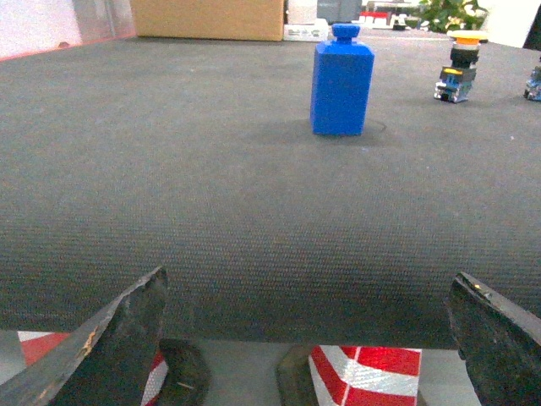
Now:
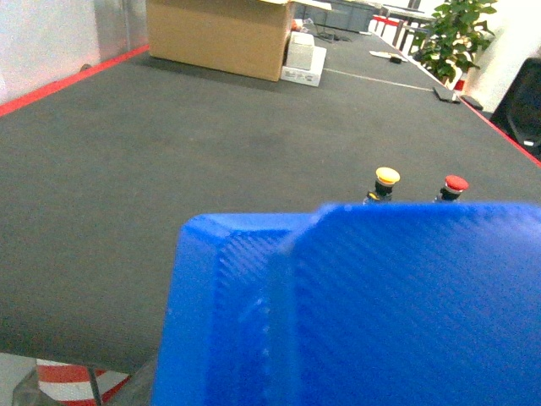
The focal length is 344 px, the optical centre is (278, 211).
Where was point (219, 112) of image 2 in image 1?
[221, 57]
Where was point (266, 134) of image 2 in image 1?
[282, 64]
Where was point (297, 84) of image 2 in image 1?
[303, 41]
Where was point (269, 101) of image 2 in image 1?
[276, 50]
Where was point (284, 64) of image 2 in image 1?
[286, 23]
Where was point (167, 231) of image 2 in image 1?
[169, 127]
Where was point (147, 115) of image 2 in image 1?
[135, 62]
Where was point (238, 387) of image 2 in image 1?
out of view
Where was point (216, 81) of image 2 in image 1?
[213, 44]
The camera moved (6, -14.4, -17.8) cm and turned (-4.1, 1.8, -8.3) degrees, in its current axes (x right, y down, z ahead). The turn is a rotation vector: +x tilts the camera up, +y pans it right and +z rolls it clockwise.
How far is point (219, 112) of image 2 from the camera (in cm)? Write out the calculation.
Same point in image 1: (221, 57)
Lens distortion: small
Without the rotation = (221, 57) rotated by (4.1, -1.8, 8.3) degrees = (233, 18)
Disparity in y = 18 - 112 = -94 px
Pixels from centre = 18 - 211 = -193 px
Depth = (focal length * move down - pixels from centre * move ahead) / disparity = (344 * (-14.4) - (-193) * (-17.8)) / (-94) = (-4953.6 - 3435.4) / (-94) = -8389 / (-94) = 89.2 cm
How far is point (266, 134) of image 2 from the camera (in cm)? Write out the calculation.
Same point in image 1: (282, 64)
Lens distortion: small
Without the rotation = (282, 64) rotated by (4.1, -1.8, 8.3) degrees = (295, 36)
Disparity in y = 36 - 134 = -98 px
Pixels from centre = 36 - 211 = -175 px
Depth = (focal length * move down - pixels from centre * move ahead) / disparity = (344 * (-14.4) - (-175) * (-17.8)) / (-98) = (-4953.6 - 3115) / (-98) = -8068.6 / (-98) = 82.3 cm
